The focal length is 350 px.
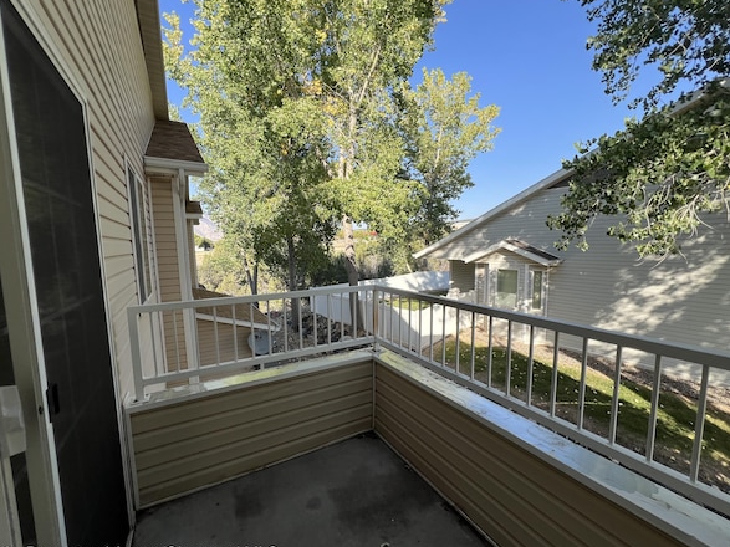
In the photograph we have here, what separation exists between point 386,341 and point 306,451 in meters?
1.15

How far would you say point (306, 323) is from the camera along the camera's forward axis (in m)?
15.1

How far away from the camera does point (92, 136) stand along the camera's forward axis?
6.31ft

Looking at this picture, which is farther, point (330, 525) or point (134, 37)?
point (134, 37)

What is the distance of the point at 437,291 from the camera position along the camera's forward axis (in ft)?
48.2

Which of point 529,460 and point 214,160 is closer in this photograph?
point 529,460

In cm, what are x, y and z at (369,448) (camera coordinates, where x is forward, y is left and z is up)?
(294, -4, -149)

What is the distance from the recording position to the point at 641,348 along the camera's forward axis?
1.38 metres

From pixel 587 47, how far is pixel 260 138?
27.0ft

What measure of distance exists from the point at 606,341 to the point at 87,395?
2.18 metres

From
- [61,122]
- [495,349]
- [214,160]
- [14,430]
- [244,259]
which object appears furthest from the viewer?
[244,259]

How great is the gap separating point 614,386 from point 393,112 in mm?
9590

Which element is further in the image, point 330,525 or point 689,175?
point 689,175

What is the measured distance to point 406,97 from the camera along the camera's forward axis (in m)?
9.69

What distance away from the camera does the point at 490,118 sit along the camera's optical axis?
16.2 meters

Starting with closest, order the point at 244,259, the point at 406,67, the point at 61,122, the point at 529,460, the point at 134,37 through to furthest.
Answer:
the point at 61,122 < the point at 529,460 < the point at 134,37 < the point at 406,67 < the point at 244,259

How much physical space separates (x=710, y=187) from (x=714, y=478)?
13.3ft

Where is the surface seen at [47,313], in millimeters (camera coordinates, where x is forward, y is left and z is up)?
(1075, 969, -124)

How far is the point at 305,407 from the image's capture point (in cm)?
286

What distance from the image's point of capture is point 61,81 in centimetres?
141

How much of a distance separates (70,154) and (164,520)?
2172mm

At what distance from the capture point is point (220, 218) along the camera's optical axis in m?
16.8

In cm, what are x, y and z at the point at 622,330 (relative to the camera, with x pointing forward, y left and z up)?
(739, -551, -121)
